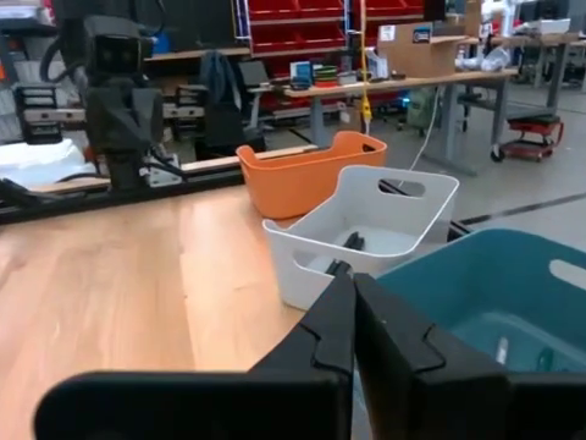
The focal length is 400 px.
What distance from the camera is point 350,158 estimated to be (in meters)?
0.53

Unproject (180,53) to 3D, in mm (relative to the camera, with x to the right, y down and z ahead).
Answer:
(-1004, -1488, 3572)

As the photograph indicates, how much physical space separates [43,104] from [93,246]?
0.646 feet

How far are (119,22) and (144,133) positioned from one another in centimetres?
12.5

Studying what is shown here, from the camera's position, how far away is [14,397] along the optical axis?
30.1 cm

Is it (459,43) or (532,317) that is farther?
(459,43)

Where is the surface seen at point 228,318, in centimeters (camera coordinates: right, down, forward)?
(-5.8, 9.0, 36.6)

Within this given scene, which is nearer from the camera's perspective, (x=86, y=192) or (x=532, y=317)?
(x=532, y=317)

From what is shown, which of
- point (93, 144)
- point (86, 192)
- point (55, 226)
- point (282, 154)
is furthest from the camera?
point (282, 154)

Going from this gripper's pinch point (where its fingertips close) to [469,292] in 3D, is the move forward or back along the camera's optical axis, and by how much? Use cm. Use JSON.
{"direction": "forward", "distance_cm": 21.2}

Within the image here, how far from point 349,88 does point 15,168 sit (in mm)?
1815

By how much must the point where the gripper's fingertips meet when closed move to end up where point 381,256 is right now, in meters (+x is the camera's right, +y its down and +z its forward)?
(0.049, 0.007, 0.177)

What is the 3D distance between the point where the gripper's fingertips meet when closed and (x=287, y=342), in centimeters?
4.4

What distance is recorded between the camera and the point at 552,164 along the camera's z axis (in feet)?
10.13

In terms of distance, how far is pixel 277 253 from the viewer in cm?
35.0

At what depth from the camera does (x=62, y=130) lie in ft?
1.33

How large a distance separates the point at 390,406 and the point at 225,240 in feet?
1.48

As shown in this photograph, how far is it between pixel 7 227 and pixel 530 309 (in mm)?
670

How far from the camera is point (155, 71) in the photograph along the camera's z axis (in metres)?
3.59

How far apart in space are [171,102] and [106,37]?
0.279 ft

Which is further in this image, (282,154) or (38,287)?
(282,154)

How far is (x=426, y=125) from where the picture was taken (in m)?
3.65

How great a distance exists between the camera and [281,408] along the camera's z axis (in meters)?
0.04

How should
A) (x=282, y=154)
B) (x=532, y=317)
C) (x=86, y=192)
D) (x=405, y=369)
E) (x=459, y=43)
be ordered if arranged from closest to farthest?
(x=405, y=369) < (x=532, y=317) < (x=86, y=192) < (x=282, y=154) < (x=459, y=43)

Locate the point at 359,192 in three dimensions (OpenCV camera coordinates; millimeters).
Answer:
(83, -34, 484)

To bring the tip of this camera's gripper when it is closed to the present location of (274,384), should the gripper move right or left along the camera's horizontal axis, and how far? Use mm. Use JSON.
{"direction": "left", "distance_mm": 17}

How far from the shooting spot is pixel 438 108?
3.45m
